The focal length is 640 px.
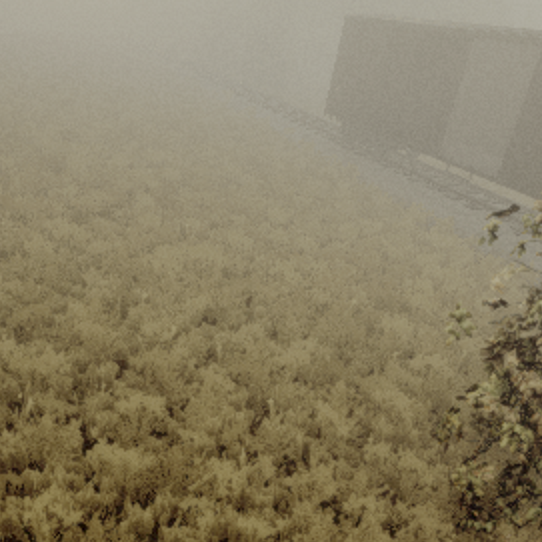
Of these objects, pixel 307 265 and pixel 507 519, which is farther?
pixel 307 265

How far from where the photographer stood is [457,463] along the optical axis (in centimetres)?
811

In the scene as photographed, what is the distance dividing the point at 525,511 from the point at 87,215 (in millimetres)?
10574

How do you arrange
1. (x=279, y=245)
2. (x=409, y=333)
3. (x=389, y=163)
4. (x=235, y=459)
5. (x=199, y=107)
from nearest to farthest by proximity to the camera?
(x=235, y=459), (x=409, y=333), (x=279, y=245), (x=389, y=163), (x=199, y=107)

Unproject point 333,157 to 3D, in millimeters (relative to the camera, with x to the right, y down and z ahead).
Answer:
(2246, -4265, 25635)

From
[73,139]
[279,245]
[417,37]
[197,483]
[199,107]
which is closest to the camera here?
[197,483]

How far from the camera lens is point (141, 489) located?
6.53m

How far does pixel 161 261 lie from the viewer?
1170cm

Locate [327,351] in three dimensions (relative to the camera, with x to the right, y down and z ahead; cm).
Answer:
(85, 131, 1022)

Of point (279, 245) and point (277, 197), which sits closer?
point (279, 245)

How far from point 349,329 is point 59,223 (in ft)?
21.0

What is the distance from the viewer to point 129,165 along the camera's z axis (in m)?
19.8

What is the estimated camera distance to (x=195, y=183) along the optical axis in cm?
1898

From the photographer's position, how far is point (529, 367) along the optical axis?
23.7 feet

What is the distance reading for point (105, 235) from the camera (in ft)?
43.6

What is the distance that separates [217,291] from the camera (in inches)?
429

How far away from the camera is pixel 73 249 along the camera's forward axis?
490 inches

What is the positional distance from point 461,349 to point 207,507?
6.31 metres

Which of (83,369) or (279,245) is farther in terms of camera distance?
(279,245)

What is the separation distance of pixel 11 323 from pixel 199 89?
3268cm

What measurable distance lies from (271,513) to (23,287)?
567 cm
